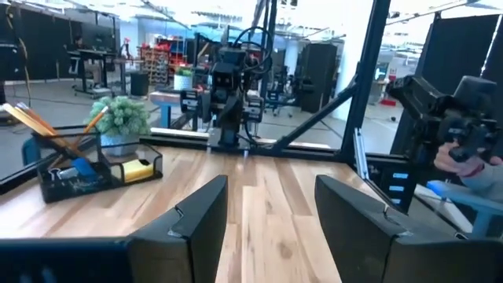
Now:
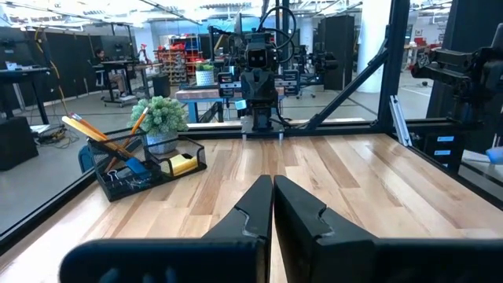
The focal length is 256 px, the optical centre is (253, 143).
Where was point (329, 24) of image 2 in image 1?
[313, 50]
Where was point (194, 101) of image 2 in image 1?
[168, 104]
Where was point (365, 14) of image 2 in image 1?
[346, 46]
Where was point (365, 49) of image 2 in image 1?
[342, 79]
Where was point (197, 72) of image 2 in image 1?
[176, 76]
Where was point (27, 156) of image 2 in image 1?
out of view
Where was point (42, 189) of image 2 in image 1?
out of view
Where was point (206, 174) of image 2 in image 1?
[160, 184]
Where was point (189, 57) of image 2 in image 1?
[173, 59]
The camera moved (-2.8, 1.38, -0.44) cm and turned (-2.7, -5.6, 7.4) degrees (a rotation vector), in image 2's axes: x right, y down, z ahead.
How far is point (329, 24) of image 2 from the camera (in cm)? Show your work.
In image 1: (313, 50)
Lens distortion: small
Corrected for the turn = (313, 50) rotated by (2.7, 5.6, -7.4) degrees = (327, 24)
Shift in x = 327 − 329 = -2 px, too small to triangulate
Depth ≈ 389.5 cm
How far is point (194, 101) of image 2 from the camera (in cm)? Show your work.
In image 1: (168, 104)
Lens distortion: small
Corrected for the turn = (168, 104) rotated by (2.7, 5.6, -7.4) degrees = (189, 102)
Shift in x = 189 − 194 = -5 px, too small to triangulate
Depth ≈ 181.0 cm
